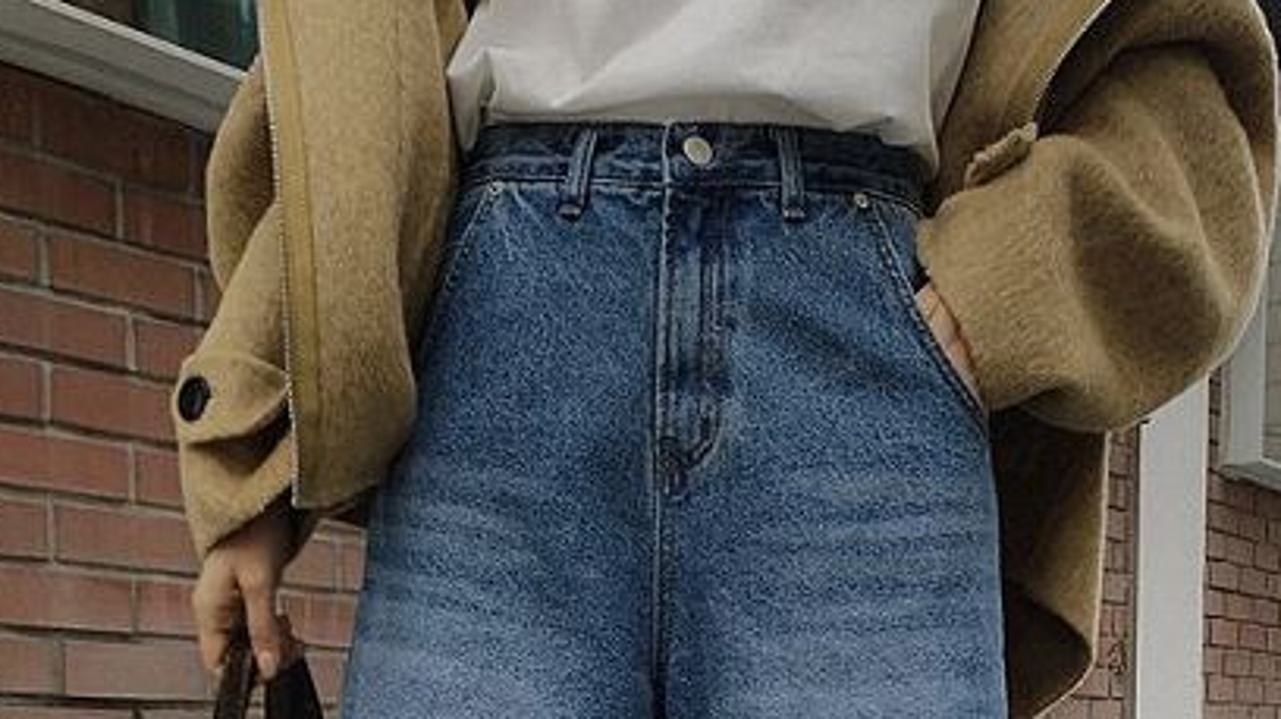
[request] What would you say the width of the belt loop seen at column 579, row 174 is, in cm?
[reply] 1.3 centimeters
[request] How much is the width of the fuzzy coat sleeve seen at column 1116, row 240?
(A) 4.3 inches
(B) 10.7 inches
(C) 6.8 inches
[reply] C
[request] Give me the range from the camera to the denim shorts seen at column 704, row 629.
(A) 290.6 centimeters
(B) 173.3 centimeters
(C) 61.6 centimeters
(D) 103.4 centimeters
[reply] B
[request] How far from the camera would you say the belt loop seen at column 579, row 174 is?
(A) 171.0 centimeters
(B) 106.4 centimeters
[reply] A
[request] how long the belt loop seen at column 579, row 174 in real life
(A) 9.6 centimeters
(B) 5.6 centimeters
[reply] B
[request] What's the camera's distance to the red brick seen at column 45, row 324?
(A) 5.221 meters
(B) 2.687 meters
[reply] B
